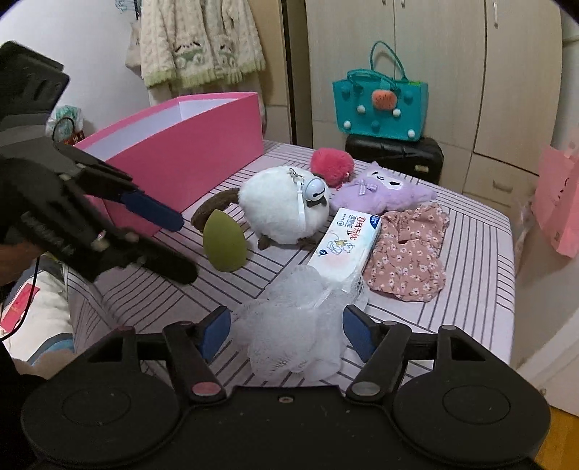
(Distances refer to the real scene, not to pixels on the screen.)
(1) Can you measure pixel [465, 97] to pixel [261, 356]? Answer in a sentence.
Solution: I'd say 1080mm.
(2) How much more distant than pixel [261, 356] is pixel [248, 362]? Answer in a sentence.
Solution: Pixel [248, 362] sits 27mm further back.
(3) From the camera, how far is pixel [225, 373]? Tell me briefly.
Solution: Looks like 168mm.
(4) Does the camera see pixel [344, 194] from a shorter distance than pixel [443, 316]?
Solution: No
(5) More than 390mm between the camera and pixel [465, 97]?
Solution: Yes
